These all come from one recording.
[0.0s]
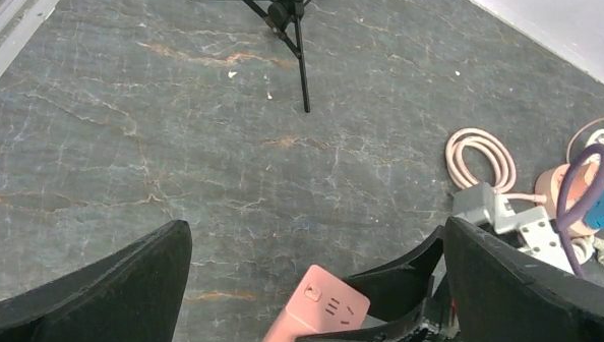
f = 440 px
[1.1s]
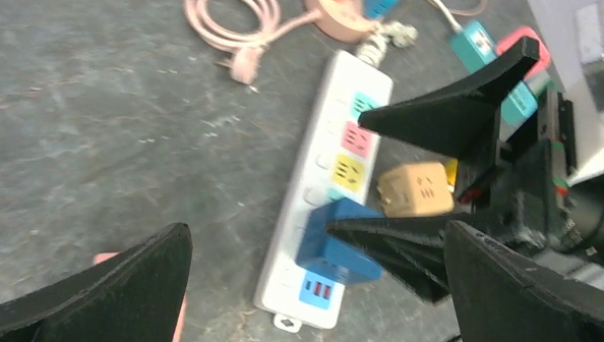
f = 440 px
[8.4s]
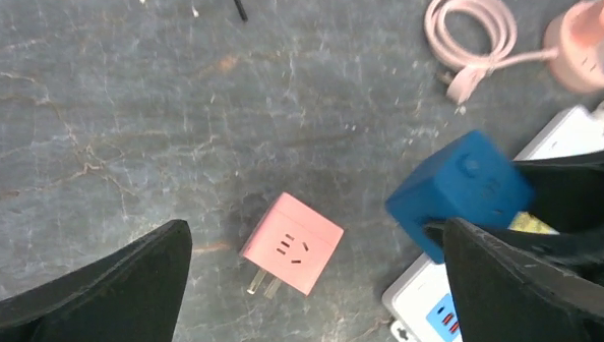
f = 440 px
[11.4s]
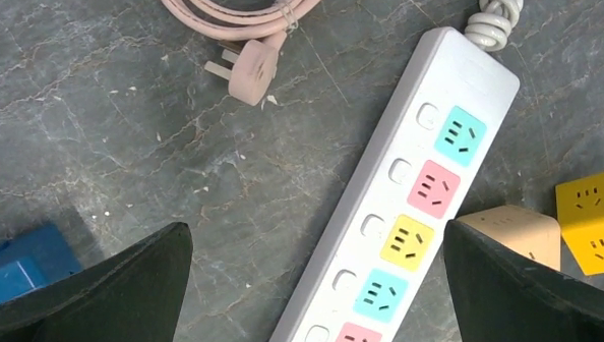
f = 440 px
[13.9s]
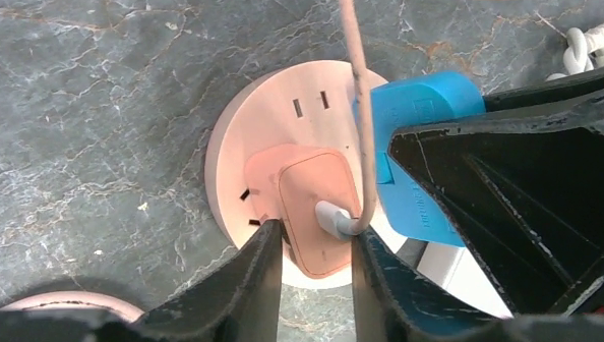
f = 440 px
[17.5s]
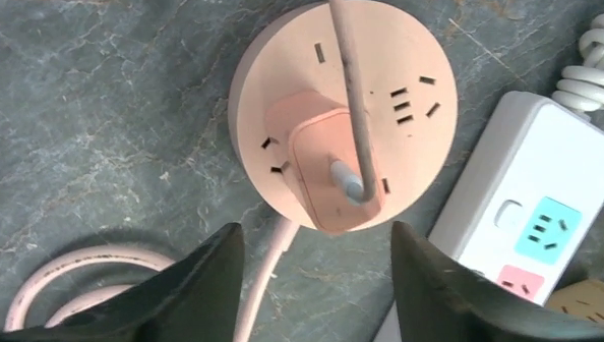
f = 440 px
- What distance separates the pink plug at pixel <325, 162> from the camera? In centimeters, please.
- It's 14.1 cm away.
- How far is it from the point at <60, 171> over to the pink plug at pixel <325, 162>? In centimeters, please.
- That's roughly 12.1 cm.
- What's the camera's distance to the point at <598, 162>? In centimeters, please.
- Looks like 22.9 cm.
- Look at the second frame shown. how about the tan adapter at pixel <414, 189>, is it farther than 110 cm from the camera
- No.
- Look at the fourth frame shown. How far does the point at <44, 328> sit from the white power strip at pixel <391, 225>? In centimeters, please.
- It's about 25.0 cm.
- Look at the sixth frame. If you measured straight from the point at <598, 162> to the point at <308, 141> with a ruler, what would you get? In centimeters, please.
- Best guess: 18.2 cm.
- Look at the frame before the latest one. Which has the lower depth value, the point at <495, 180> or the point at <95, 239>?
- The point at <495, 180> is closer.
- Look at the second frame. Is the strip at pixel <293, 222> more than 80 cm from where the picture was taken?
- No.
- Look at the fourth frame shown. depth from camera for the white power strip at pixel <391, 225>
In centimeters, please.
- 30.0 cm.
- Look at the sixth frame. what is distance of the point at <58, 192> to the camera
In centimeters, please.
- Approximately 19.3 cm.
